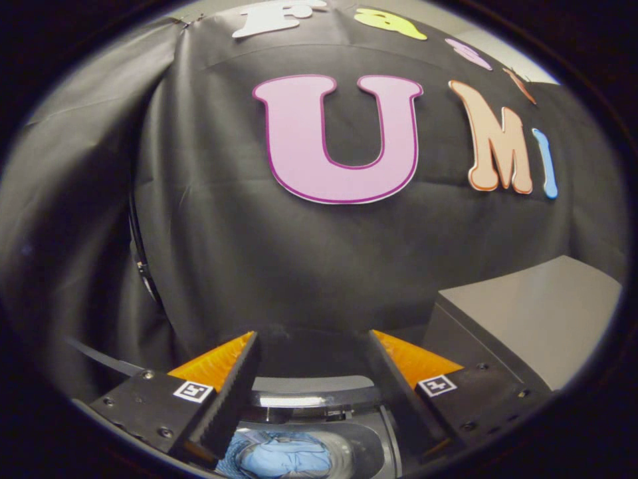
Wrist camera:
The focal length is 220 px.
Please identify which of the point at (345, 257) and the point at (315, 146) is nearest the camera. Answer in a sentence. Between the point at (345, 257) and the point at (315, 146), the one closer to the camera is the point at (315, 146).
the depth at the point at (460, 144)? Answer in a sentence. The camera is separated from the point at (460, 144) by 32.6 cm.
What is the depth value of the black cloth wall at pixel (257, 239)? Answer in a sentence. In this image, the depth of the black cloth wall at pixel (257, 239) is roughly 38.8 cm.
